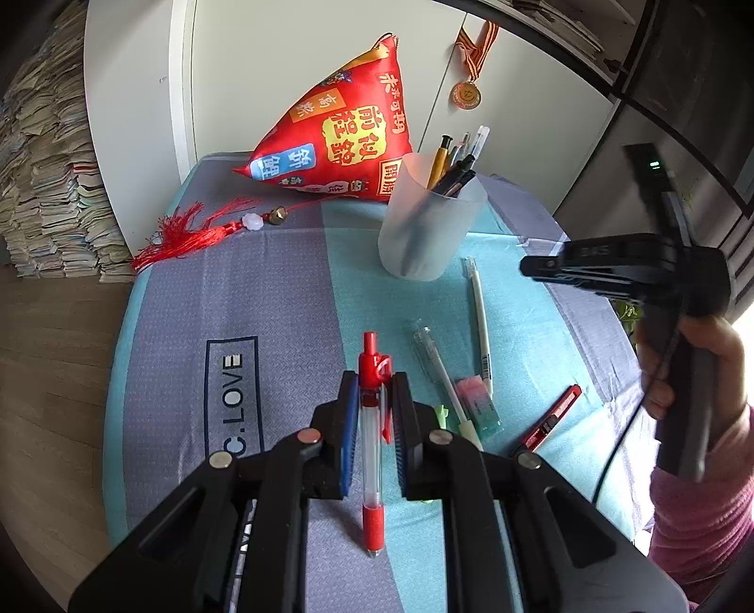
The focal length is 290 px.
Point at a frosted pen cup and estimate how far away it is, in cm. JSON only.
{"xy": [425, 226], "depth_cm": 21.0}
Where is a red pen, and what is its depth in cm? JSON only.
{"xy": [375, 367], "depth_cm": 12.0}
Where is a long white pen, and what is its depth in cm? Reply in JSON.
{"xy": [472, 271], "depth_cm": 28.7}
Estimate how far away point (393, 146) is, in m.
0.254
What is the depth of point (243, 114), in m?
0.451
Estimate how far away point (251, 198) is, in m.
0.280
